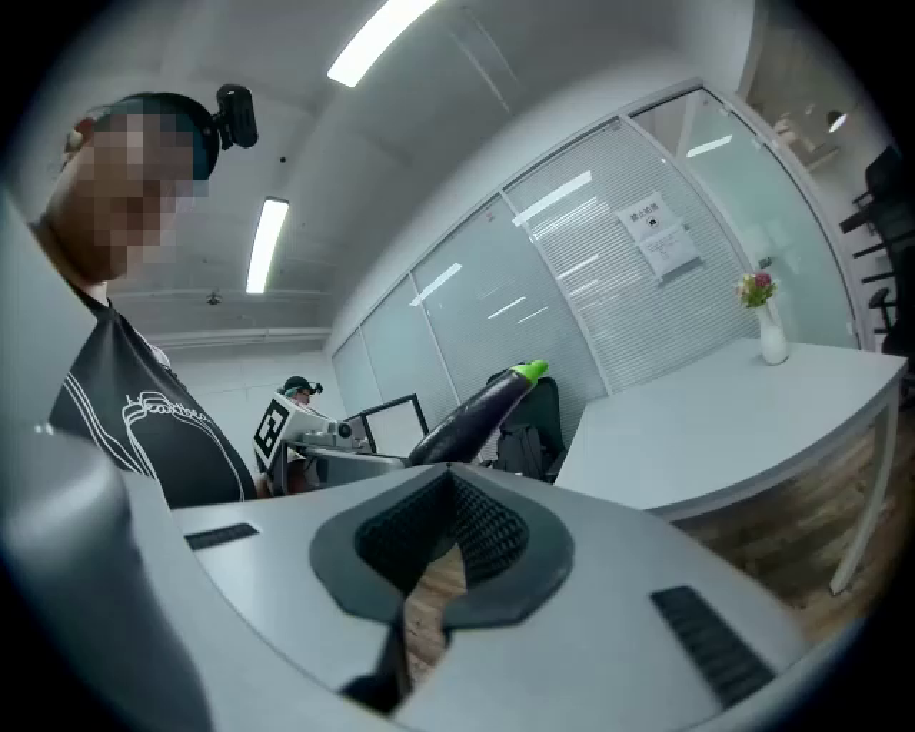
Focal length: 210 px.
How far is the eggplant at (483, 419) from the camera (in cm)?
16.0
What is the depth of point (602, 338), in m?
1.191
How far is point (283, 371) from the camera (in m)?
3.032
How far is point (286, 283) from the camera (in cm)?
301.7
